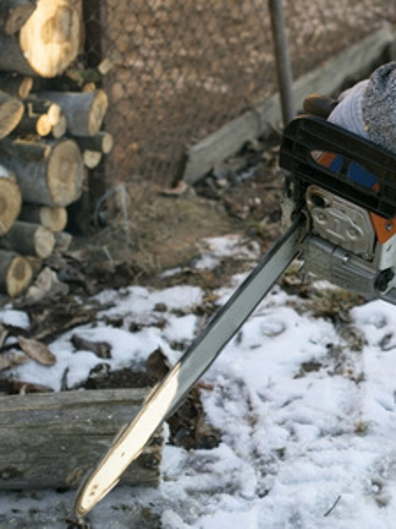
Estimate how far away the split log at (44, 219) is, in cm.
341.0
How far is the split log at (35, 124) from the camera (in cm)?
322.3
